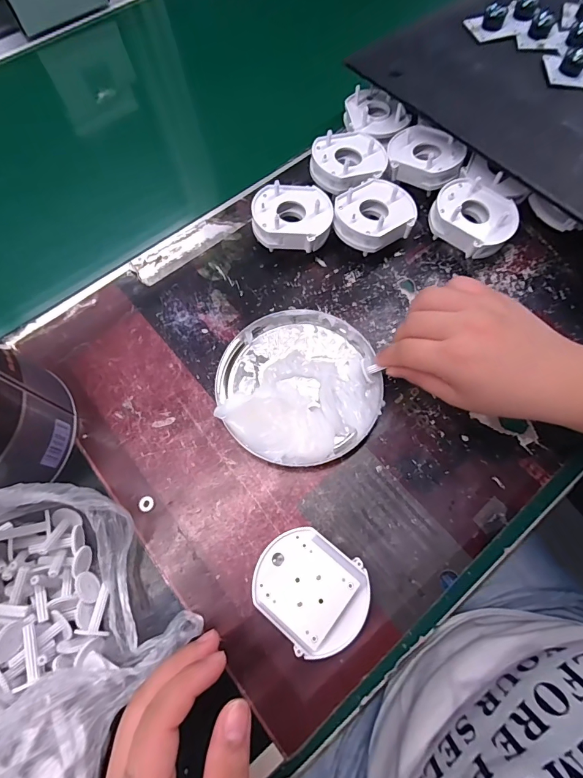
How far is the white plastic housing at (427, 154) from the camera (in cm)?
36.6
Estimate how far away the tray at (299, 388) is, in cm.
30.2
